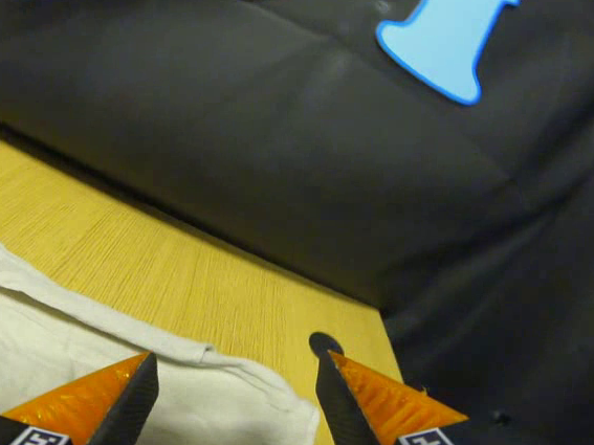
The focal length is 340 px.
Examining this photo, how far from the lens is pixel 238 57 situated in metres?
0.31

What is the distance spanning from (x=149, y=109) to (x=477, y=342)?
2.206 feet

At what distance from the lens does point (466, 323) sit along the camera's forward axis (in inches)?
22.01

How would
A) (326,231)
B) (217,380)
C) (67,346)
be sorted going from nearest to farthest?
1. (67,346)
2. (217,380)
3. (326,231)

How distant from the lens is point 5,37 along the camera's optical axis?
22.6 cm

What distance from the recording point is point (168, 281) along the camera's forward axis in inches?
12.80

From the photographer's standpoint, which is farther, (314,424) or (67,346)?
(314,424)

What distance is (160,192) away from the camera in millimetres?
395

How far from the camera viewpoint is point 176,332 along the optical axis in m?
0.27

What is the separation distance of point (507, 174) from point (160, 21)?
19.97 inches

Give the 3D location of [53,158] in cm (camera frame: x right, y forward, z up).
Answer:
(-33.3, 37.0, 10.3)

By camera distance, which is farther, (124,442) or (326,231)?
(326,231)

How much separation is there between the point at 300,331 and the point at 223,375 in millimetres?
144

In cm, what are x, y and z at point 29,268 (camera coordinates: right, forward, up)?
(-22.4, 21.7, -4.7)

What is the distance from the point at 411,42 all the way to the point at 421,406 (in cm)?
40.1

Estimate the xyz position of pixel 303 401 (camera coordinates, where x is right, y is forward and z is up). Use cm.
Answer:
(1.3, 27.1, -18.7)

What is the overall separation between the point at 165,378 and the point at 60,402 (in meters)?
0.16

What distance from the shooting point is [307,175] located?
0.39m

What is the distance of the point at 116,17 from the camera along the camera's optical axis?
0.837 ft

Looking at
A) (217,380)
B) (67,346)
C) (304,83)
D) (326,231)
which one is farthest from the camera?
(326,231)

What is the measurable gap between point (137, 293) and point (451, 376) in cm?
56.6

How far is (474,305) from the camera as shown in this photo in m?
0.56

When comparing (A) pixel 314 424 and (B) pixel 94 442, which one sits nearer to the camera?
(B) pixel 94 442
